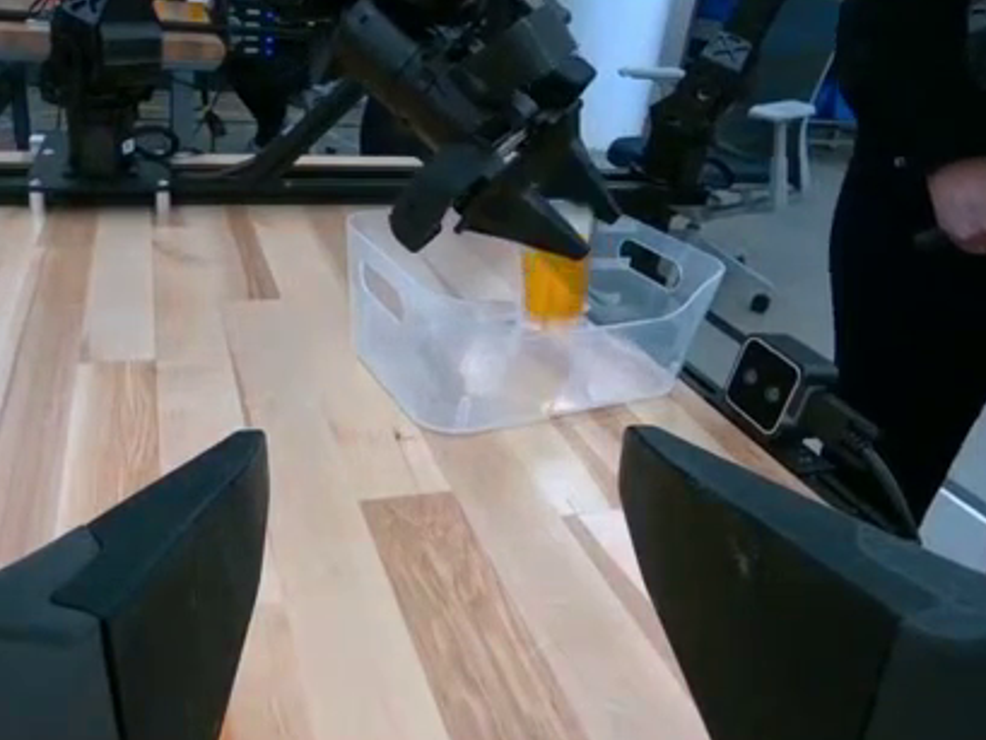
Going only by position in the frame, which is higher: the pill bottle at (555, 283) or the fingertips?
the pill bottle at (555, 283)

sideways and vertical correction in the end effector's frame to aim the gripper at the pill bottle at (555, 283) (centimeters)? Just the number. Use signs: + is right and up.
[9.5, -8.2]

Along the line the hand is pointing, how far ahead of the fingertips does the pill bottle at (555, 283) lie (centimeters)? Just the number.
36.4

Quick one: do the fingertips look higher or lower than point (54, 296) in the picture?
lower

